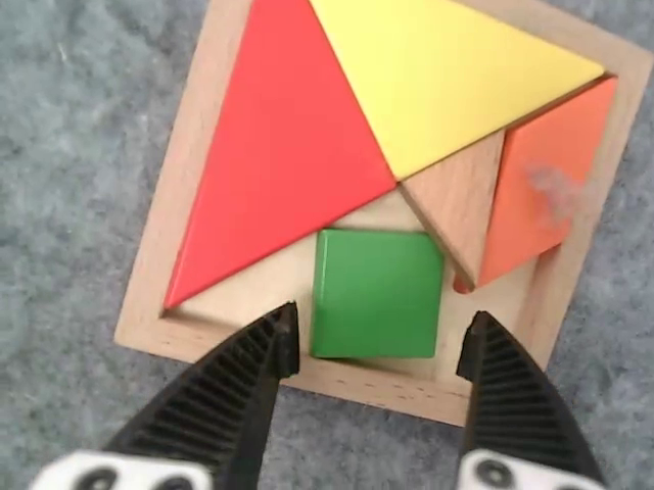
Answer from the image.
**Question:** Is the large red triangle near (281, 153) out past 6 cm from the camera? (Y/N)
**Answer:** Y

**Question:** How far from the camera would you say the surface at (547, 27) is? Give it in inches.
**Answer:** Maybe 5 in.

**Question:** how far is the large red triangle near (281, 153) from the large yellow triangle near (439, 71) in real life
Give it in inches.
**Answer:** The distance is about 2 in.

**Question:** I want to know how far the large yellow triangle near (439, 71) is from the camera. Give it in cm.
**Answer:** Roughly 13 cm.

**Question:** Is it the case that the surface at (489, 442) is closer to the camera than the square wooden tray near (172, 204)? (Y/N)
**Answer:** Y

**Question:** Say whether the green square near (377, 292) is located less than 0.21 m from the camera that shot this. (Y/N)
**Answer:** Y

